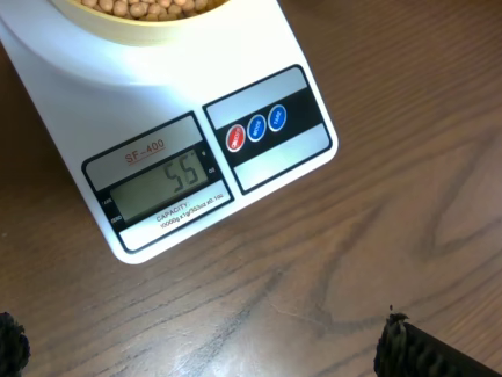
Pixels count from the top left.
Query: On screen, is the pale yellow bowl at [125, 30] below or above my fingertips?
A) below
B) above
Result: B
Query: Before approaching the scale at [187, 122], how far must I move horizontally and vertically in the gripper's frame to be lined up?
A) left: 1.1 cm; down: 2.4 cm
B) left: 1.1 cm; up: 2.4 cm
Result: B
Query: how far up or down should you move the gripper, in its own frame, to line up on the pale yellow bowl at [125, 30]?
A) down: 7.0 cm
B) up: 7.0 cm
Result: B
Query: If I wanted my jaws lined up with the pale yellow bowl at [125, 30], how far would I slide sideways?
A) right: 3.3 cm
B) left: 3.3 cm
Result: B
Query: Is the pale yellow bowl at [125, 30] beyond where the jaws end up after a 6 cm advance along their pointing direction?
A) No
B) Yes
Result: B
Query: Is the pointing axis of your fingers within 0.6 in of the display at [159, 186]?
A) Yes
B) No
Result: B
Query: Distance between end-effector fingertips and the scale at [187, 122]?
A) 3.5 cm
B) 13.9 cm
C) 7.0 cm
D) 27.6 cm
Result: B
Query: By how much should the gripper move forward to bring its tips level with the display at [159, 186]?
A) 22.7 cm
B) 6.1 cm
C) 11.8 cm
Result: C
